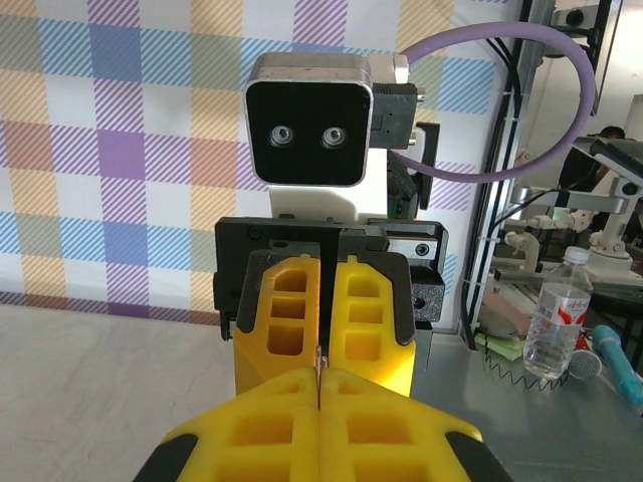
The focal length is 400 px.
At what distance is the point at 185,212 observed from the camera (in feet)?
2.528

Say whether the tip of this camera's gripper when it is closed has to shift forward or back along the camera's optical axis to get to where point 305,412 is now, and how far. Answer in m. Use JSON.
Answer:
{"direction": "back", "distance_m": 0.022}

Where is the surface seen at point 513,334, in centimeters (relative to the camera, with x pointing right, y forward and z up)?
(38.2, 75.6, -17.8)

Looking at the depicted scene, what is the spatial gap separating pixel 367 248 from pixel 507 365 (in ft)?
2.209

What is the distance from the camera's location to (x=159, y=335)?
69.9cm

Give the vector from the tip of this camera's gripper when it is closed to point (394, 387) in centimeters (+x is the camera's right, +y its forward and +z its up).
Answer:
(2.1, 1.6, -0.5)

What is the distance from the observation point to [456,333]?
79.6cm

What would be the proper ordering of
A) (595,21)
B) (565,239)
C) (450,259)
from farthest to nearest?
1. (565,239)
2. (450,259)
3. (595,21)

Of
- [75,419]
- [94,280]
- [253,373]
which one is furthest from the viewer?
[94,280]

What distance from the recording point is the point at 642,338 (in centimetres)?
162.1

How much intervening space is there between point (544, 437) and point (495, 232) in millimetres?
341

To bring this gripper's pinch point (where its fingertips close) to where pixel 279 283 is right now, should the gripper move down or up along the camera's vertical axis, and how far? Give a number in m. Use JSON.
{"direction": "up", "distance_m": 0.021}

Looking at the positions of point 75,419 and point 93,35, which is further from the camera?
point 93,35

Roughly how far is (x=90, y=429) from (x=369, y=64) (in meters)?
0.545

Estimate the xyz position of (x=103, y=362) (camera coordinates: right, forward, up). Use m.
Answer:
(-0.331, 0.612, -0.187)

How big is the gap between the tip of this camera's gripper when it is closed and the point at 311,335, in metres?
0.025

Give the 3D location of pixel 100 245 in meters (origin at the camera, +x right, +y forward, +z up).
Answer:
(-0.436, 0.796, -0.006)

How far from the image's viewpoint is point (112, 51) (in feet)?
2.254

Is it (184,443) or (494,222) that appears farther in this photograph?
(494,222)

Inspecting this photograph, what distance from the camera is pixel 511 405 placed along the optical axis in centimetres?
60.1

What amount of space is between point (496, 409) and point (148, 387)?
0.518 m

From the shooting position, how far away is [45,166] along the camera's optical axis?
2.465 feet

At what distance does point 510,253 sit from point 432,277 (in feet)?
3.799

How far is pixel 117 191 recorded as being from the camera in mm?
762

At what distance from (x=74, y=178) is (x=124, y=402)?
1.500 ft

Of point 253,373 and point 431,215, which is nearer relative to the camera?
point 253,373

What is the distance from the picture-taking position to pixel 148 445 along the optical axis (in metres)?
0.470
